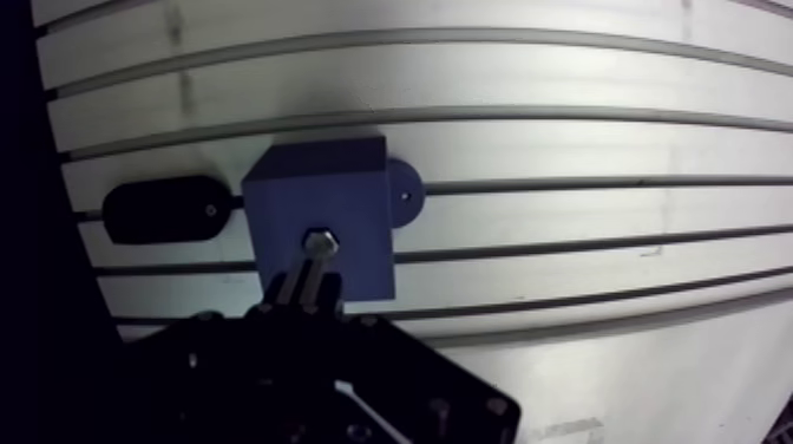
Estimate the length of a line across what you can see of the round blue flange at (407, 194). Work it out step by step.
Physical span ≈ 3.9 cm
Endpoints: (405, 162), (409, 222)
Span in pixels = sqrt((409 - 405)^2 + (222 - 162)^2) = 60 px
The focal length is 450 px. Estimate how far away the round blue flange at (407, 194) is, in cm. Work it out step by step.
Distance = focal length * physical span / span in pixels = 450 * 3.9 / 60 = 29.2 cm
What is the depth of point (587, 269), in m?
0.326
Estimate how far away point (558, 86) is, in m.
0.266
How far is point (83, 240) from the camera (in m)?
0.307
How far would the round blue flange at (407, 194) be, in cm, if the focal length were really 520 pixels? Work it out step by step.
Distance = focal length * physical span / span in pixels = 520 * 3.9 / 60 = 33.8 cm
